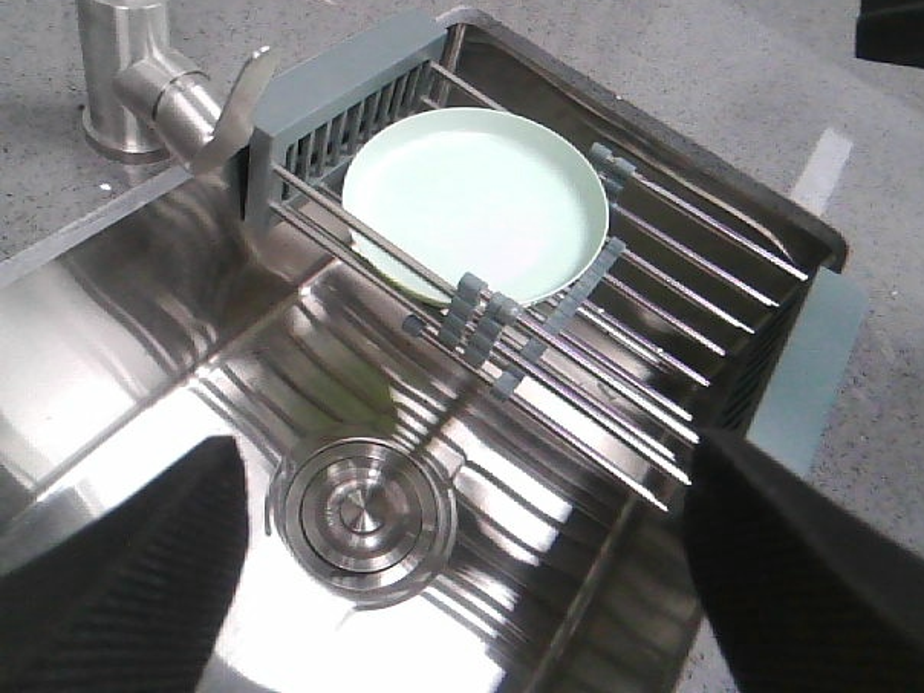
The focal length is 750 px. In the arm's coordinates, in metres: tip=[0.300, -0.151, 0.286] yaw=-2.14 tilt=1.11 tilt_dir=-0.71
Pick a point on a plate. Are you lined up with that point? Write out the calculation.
Plate: at (484, 195)
Spot straight below the gripper: below the picture
Gap right in the picture ~ 0.090 m
Gap up in the picture ~ 0.358 m
Picture right, in the arm's axes = (cos(yaw), sin(yaw)) = (cos(-2.14), sin(-2.14)) = (-0.539, -0.842)
Picture up, in the arm's axes = (-sin(yaw), cos(yaw)) = (0.842, -0.539)
Move = gap right * picture right + gap up * picture up = 0.090 * (-0.539, -0.842) + 0.358 * (0.842, -0.539) = (0.253, -0.269) m
New position = tip + move = (0.300, -0.151) + (0.253, -0.269) = (0.553, -0.420) m
Length of the move = sqrt(0.253**2 + (-0.269)**2) = 0.369 m
Lined up (within 0.02 m)? 0.369 >= 0.02, so no
